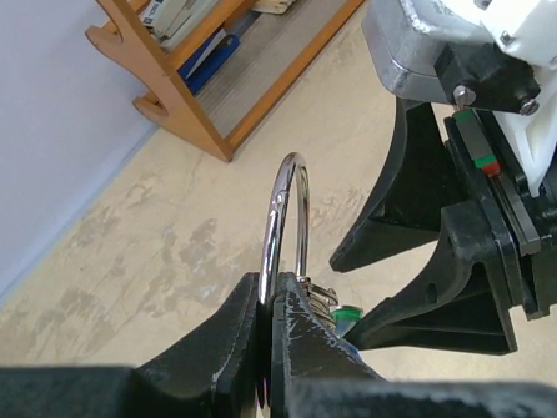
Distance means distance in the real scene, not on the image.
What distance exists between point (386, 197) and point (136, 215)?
452 millimetres

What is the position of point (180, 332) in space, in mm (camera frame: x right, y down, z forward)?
(-102, 129, 512)

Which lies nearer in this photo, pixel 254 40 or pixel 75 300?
pixel 75 300

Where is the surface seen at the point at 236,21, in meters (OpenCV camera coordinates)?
(-0.064, -0.287, 0.741)

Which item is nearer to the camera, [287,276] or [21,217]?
[287,276]

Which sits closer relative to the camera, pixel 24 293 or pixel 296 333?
pixel 296 333

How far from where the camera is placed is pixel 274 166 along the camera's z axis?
57.6cm

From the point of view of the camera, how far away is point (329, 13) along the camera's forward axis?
2.218 ft

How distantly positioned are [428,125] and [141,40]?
326 millimetres

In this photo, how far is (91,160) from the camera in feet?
2.221

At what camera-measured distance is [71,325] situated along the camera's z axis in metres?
0.571

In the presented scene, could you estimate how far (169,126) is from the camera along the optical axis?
648 mm

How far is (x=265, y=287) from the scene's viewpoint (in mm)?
128

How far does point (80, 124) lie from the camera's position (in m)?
0.645

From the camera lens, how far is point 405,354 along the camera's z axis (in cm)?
41.8

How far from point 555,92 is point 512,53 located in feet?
0.084

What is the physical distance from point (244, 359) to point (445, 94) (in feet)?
0.288

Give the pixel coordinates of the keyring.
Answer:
(282, 201)
